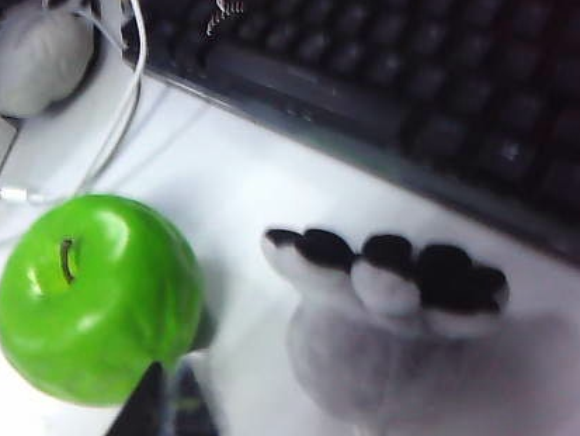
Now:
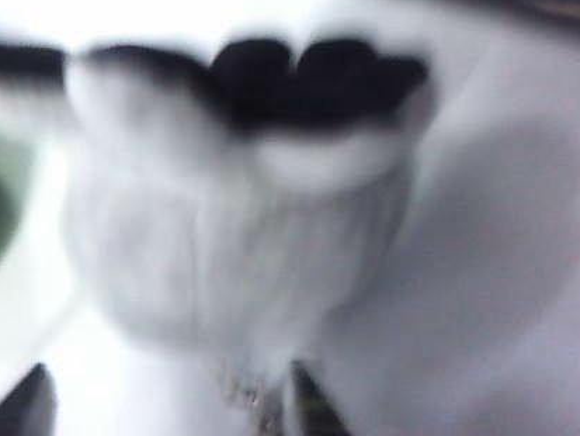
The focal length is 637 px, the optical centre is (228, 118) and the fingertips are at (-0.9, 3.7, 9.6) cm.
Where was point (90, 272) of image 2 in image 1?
[321, 364]
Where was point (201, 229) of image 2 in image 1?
[393, 350]
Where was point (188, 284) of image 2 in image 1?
[384, 378]
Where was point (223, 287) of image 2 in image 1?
[402, 383]
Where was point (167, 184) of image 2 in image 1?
[384, 325]
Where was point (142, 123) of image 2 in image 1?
[392, 297]
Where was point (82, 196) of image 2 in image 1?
[325, 324]
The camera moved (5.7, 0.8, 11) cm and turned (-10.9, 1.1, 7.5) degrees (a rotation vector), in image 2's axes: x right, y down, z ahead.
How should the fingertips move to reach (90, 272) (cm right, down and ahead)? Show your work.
In image 1: (321, 364)
Lens distortion: small
Corrected for the turn = (321, 364) rotated by (10.9, -1.1, -7.5) degrees = (326, 220)
Parallax in x = 326 − 90 = 236 px
Pixels from centre = 326 − 228 = 98 px
Depth = (focal length × move right − pixels from centre × move ahead) ÷ parallax = (637 × 5.7 − 98 × 11) ÷ 236 = (3630.9 − 1078) ÷ 236 = 2552.9 ÷ 236 = 10.8 cm
Right of the camera = (x − centre x) × depth ÷ focal length = (90 − 228) × 10.8 ÷ 637 = -2.3 cm
Down from the camera = (y − centre y) × depth ÷ focal length = (272 − 118) × 10.8 ÷ 637 = 2.6 cm
From the fingertips = (right, down, depth) − fingertips = (-2.3, 2.6, 10.8) − (-0.9, 3.7, 9.6) = (-1.4, -1.1, 1.2) cm
Would the fingertips close on that exact spot? no
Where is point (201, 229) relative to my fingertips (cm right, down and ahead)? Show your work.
In image 1: (393, 350)
Lens distortion: small
Corrected for the turn = (393, 350) rotated by (10.9, -1.1, -7.5) degrees = (393, 199)
Parallax in x = 393 − 201 = 192 px
Pixels from centre = 393 − 228 = 165 px
Depth = (focal length × move right − pixels from centre × move ahead) ÷ parallax = (637 × 5.7 − 165 × 11) ÷ 192 = (3630.9 − 1815) ÷ 192 = 1815.9 ÷ 192 = 9.5 cm
Right of the camera = (x − centre x) × depth ÷ focal length = (201 − 228) × 9.5 ÷ 637 = -0.4 cm
Down from the camera = (y − centre y) × depth ÷ focal length = (229 − 118) × 9.5 ÷ 637 = 1.7 cm
From the fingertips = (right, down, depth) − fingertips = (-0.4, 1.7, 9.5) − (-0.9, 3.7, 9.6) = (0.5, -2.0, -0.1) cm
Would the fingertips close on that exact spot? no
